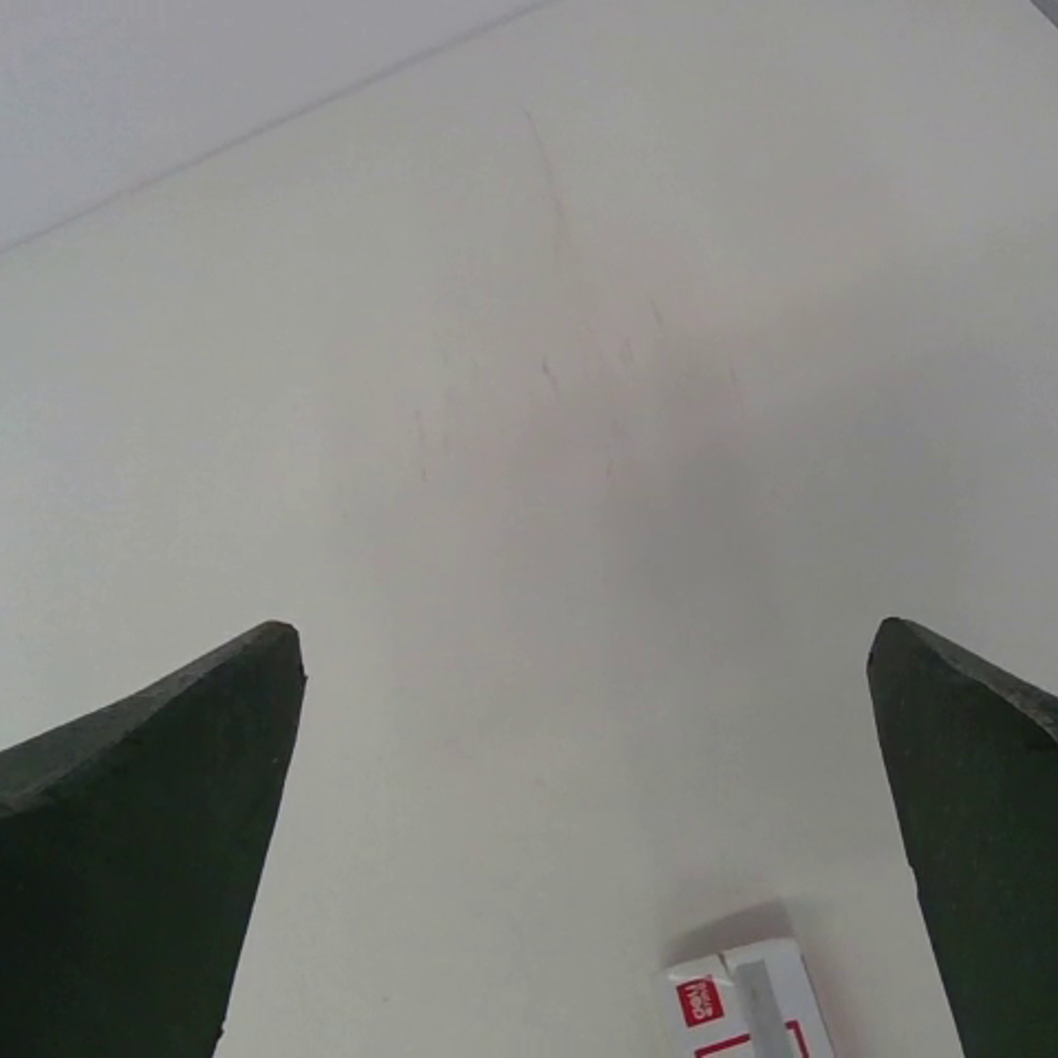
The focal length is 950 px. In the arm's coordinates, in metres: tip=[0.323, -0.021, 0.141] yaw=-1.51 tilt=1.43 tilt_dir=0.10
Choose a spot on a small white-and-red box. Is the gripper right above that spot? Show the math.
Small white-and-red box: pixel (741, 992)
Going straight down, the gripper lands at: (746, 834)
Gap right in the image ≈ -0.002 m
Gap up in the image ≈ -0.041 m
Image right, in the arm's axes = (cos(yaw), sin(yaw)) = (cos(-1.51), sin(-1.51)) = (0.061, -0.998)
Image up, in the arm's axes = (-sin(yaw), cos(yaw)) = (0.998, 0.061)
Move = gap right × image right + gap up × image up = -0.002 × (0.061, -0.998) + (-0.041) × (0.998, 0.061) = (-0.041, -0.001) m
New position = tip + move = (0.323, -0.021) + (-0.041, -0.001) = (0.282, -0.022) m
Distance to move = √((-0.041)² + (-0.001)²) = 0.041 m
Lined up (within 0.02 m)? 0.041 ≥ 0.02, so no
